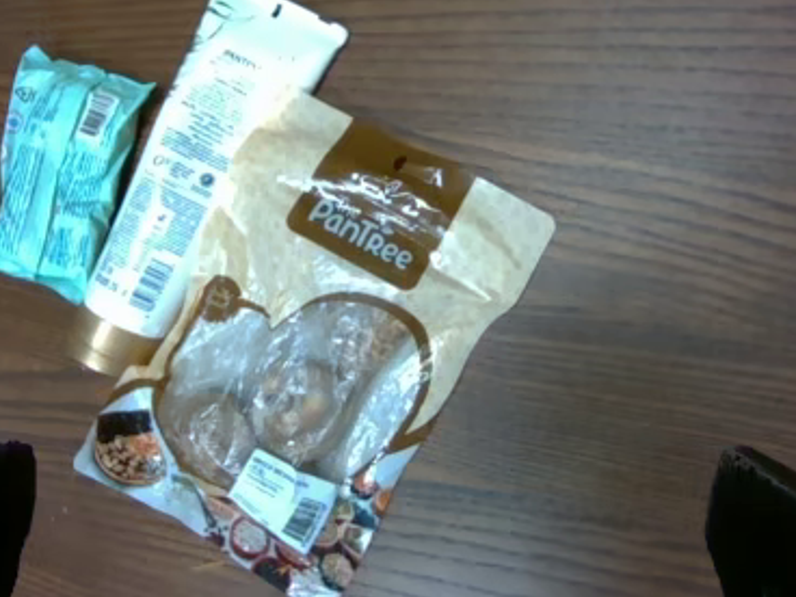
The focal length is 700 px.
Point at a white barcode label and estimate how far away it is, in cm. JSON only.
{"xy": [288, 498], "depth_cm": 33.9}
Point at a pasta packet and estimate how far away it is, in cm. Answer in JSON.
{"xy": [368, 251], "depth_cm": 33.2}
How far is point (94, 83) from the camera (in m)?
0.39
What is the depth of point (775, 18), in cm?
31.2
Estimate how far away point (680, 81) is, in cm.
32.2
